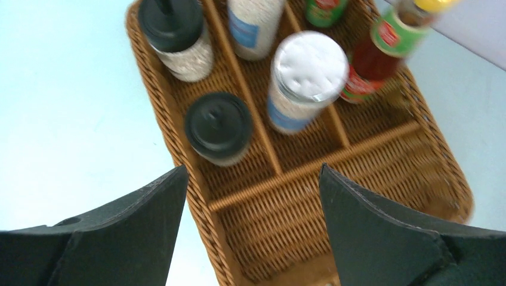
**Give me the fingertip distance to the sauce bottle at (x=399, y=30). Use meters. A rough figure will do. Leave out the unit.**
0.17

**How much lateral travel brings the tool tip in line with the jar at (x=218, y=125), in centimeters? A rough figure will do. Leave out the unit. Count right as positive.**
-3

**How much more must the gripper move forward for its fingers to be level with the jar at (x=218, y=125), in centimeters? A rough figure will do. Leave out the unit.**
8

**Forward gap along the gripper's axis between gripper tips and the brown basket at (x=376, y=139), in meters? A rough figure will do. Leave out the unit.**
0.10

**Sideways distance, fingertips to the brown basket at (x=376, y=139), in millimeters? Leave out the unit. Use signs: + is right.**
+140

